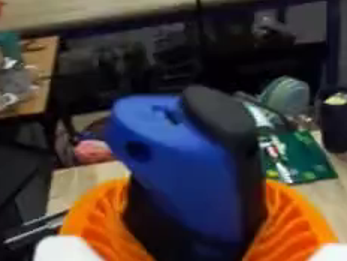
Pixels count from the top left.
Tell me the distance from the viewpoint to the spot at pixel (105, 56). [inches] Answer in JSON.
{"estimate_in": 127.7}

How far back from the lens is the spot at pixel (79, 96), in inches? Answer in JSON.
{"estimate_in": 112.5}

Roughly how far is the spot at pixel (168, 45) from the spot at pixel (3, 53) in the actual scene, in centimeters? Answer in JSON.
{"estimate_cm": 160.0}

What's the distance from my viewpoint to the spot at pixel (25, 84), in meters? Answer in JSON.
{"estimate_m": 1.614}

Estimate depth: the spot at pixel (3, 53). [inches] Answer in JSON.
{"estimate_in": 72.1}

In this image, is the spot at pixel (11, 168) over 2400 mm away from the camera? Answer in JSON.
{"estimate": false}

